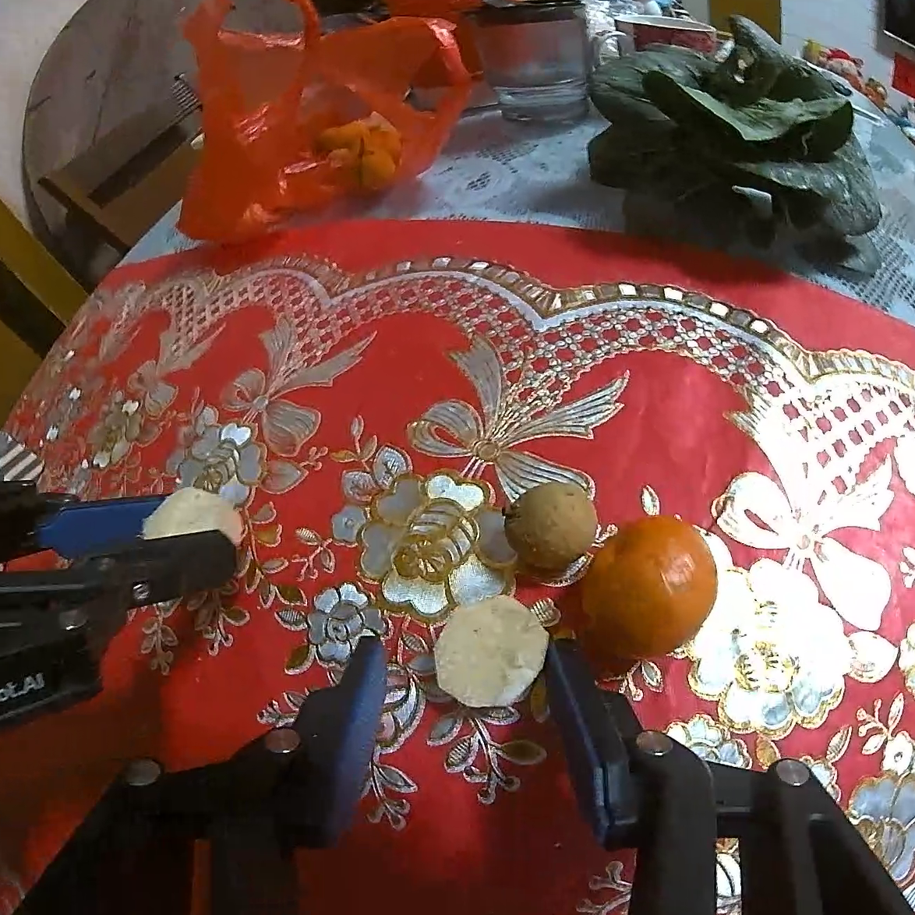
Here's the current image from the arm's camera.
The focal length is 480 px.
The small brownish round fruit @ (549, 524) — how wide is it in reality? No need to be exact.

Looks like 1 in.

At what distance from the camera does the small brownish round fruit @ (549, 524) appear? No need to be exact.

Close to 5 in.

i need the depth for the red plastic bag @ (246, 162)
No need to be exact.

7 in or so.

